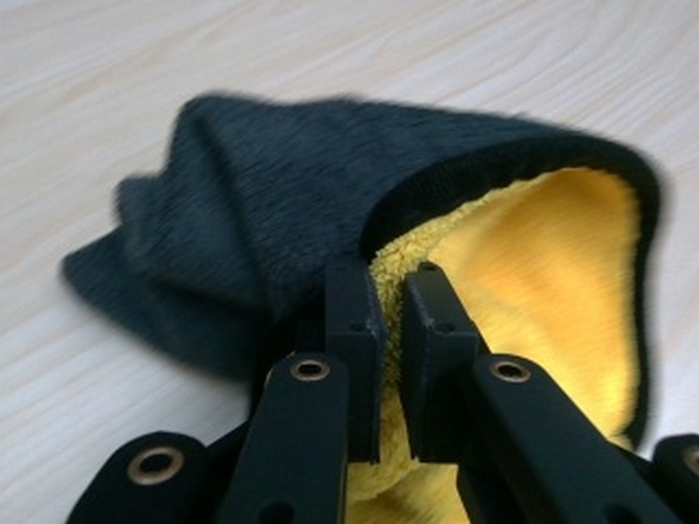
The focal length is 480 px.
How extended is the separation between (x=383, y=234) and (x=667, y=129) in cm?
22.7

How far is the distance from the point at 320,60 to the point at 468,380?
0.789ft

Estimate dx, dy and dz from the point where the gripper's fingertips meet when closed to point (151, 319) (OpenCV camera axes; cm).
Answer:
(-7.7, 1.3, 5.3)

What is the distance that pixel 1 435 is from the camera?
14.8 cm

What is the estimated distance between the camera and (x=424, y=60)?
277 mm

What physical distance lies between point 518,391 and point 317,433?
29 mm

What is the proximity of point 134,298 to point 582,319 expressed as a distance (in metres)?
0.159

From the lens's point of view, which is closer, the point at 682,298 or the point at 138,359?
the point at 138,359

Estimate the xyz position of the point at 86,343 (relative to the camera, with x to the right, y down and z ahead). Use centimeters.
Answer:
(-9.4, 2.9, 16.7)

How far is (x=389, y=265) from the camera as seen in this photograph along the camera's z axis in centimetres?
11.2

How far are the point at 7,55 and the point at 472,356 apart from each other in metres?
0.298

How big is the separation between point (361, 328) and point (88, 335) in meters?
0.133

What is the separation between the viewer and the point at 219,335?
0.160m

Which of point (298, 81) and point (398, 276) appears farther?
point (298, 81)

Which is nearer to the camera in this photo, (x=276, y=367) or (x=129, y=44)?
(x=276, y=367)

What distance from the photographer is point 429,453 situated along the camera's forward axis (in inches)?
3.21

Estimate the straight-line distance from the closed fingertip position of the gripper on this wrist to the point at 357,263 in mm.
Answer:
12

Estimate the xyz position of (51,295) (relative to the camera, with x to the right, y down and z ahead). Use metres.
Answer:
(-0.113, 0.013, 0.176)

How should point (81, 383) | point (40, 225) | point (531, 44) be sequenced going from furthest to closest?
point (531, 44), point (40, 225), point (81, 383)

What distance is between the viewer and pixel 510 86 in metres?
0.270

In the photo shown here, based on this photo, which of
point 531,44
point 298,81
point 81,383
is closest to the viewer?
point 81,383

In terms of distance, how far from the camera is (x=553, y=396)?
0.217ft

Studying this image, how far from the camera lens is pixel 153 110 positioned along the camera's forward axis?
237 millimetres

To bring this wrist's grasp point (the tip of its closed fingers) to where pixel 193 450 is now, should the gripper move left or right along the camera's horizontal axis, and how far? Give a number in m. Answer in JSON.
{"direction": "left", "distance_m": 0.027}

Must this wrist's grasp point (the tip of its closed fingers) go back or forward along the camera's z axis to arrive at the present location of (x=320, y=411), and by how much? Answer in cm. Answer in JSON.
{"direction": "back", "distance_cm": 5.1}

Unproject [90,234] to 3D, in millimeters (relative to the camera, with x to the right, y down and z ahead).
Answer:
(-107, -11, 192)

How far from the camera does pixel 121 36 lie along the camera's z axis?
268mm
